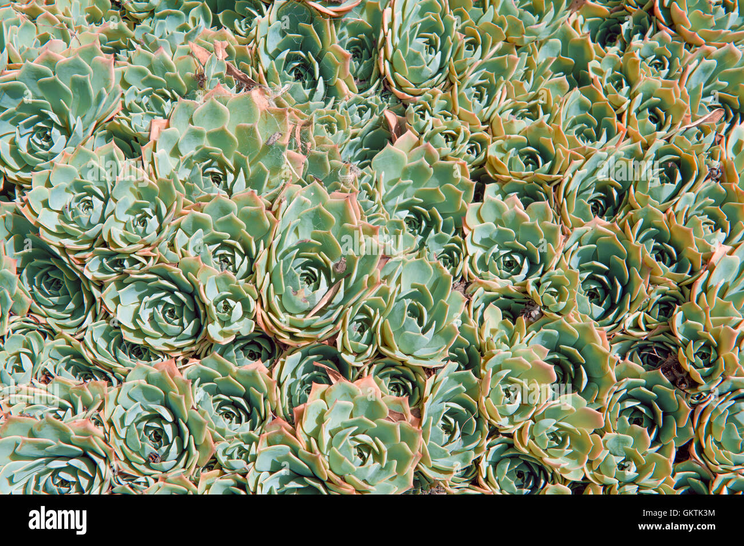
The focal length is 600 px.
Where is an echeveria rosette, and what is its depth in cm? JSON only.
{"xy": [315, 265], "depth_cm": 47.4}
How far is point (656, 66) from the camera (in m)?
0.60
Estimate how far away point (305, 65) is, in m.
0.57
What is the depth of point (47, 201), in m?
0.49
